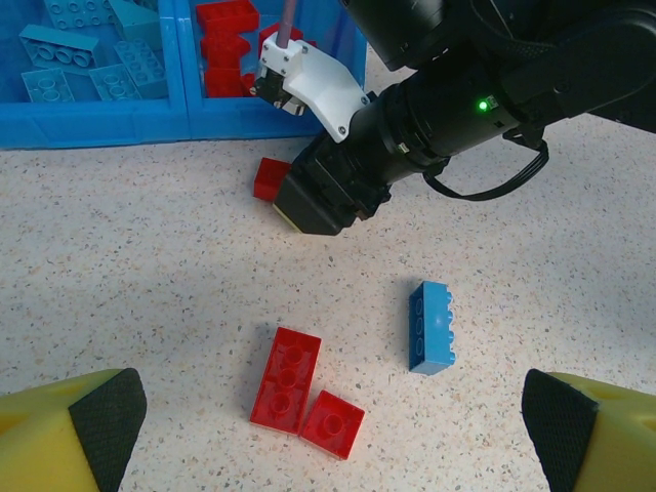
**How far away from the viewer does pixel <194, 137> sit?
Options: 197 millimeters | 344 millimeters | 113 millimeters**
344 millimeters

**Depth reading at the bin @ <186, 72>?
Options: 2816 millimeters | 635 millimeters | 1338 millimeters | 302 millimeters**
302 millimeters

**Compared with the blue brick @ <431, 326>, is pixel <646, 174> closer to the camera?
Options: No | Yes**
No

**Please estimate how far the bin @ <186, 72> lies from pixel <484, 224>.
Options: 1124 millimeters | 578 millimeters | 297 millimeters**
297 millimeters

